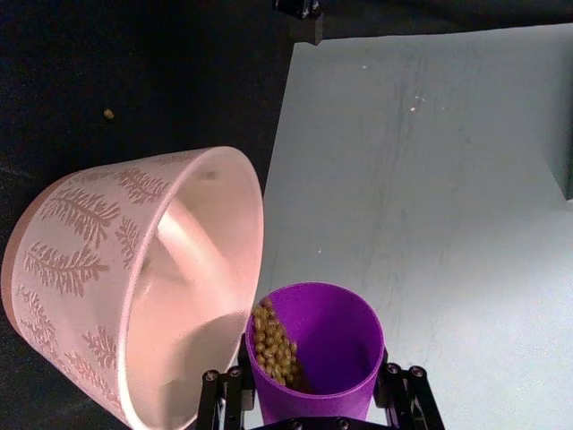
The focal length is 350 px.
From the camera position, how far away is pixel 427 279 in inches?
26.36

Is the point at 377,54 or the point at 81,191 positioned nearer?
the point at 81,191

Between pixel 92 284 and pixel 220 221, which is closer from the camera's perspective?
pixel 92 284

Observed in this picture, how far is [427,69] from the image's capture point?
72.5 centimetres

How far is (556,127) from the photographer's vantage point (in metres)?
0.658

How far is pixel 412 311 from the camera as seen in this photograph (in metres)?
0.668

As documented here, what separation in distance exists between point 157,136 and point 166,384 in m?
0.151

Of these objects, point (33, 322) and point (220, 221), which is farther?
point (220, 221)

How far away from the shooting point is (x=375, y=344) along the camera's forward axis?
0.144m

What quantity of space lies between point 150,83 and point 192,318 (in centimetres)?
14.9

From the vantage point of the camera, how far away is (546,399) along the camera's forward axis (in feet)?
1.972

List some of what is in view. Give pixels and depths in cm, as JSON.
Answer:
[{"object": "stray bean", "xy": [108, 113], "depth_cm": 18.7}]

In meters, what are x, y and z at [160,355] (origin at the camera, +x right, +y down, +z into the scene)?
(-0.070, 0.078, 0.196)

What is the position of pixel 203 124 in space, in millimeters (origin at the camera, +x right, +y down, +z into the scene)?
(-67, -75, 288)

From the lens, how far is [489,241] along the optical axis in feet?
2.149

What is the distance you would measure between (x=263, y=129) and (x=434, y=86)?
0.481m

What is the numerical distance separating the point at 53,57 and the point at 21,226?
0.249 feet

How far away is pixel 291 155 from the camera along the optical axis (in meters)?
0.764
